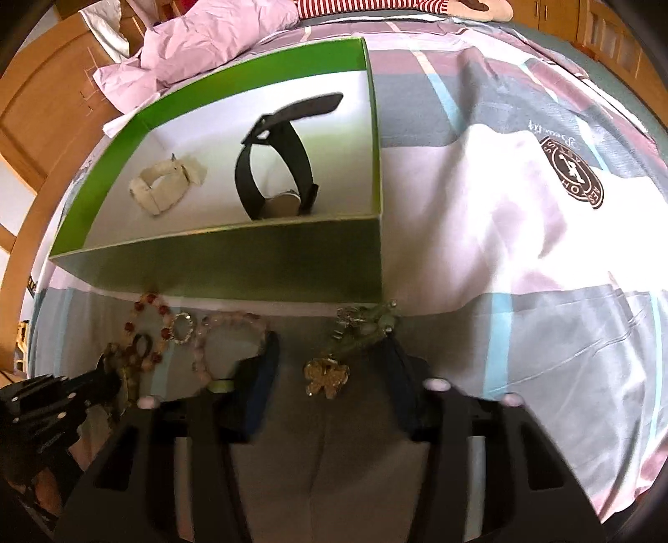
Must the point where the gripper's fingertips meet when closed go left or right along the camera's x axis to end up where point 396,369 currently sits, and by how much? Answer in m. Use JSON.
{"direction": "right", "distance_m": 0.025}

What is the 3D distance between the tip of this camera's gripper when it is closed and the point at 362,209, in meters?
0.08

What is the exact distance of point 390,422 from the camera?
103 mm

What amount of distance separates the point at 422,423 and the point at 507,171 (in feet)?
0.55

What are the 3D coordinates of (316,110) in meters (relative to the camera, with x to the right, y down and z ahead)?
(-0.005, -0.061, 0.084)

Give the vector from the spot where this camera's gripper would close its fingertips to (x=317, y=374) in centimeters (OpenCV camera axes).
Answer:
(-0.7, 1.1, -1.8)

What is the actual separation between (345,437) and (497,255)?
0.13 meters

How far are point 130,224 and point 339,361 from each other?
25.1cm

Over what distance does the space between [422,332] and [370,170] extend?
0.11 metres

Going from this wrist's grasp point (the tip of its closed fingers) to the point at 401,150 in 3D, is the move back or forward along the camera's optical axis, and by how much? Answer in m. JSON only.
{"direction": "forward", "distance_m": 0.043}

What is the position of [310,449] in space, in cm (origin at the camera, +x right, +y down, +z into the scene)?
(-1.0, 8.7, 10.3)

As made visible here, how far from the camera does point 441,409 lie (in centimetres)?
6.4

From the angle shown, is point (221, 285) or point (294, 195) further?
point (294, 195)

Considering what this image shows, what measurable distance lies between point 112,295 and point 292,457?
0.21m

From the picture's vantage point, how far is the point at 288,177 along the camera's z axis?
180mm

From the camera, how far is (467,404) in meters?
0.06

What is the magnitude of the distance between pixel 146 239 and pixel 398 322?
12.0 centimetres

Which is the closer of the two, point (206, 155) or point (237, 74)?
point (237, 74)

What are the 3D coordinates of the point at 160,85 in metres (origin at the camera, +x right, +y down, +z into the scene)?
(-0.357, -0.394, 0.342)

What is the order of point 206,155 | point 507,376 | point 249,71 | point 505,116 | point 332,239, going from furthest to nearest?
point 206,155 > point 249,71 > point 505,116 > point 507,376 > point 332,239

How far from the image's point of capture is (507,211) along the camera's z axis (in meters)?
0.13

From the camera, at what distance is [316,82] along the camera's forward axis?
0.624 ft

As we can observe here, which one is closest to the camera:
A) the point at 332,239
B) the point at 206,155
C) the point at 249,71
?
the point at 332,239

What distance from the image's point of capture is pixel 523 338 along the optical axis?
0.10 meters

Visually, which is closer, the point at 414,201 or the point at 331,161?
the point at 414,201

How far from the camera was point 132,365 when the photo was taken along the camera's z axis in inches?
5.51

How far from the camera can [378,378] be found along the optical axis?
113mm
